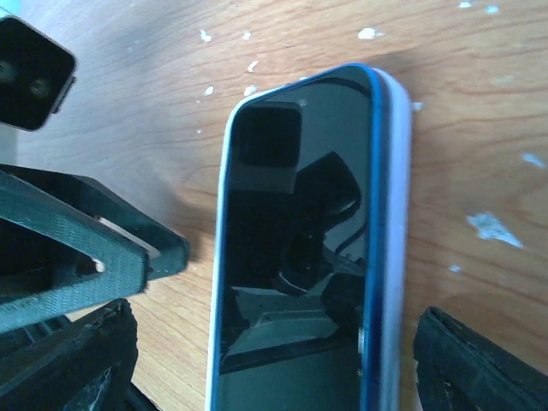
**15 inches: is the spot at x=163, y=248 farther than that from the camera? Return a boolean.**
false

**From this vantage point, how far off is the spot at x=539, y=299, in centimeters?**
8.1 centimeters

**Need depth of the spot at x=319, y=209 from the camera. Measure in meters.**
0.103 meters

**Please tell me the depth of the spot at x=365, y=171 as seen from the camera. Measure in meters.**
0.092 meters

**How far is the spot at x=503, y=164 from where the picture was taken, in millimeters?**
87 millimeters

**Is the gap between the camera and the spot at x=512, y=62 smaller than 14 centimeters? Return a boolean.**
true

